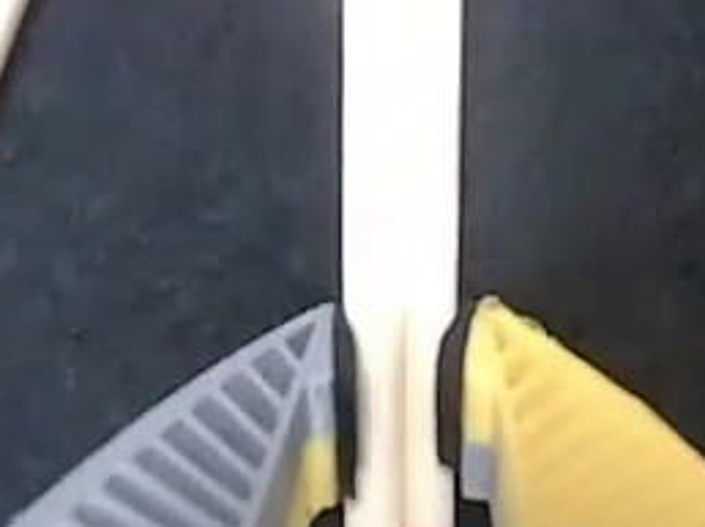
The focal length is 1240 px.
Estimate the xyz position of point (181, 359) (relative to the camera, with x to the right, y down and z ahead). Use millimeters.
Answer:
(-23, 13, 175)

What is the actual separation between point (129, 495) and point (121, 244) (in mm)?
70

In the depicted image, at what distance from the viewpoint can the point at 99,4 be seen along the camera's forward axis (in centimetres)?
16.1

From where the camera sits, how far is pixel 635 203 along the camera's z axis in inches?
6.20

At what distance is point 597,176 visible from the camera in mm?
157

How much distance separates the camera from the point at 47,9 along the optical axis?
0.16m

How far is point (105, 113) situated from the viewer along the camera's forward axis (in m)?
0.17

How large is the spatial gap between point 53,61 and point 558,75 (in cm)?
6.6

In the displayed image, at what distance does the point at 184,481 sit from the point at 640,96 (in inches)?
3.13

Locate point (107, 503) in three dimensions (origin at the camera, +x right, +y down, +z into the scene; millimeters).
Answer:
(-20, 19, 104)

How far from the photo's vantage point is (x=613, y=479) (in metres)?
0.10

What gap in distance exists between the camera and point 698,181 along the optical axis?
0.510 ft

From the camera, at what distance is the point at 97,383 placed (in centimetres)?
17.7

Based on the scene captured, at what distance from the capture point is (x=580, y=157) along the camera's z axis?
0.16m

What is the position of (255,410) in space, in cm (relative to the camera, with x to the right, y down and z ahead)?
(-0.9, 1.4, 11.8)

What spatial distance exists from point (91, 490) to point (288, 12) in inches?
2.93
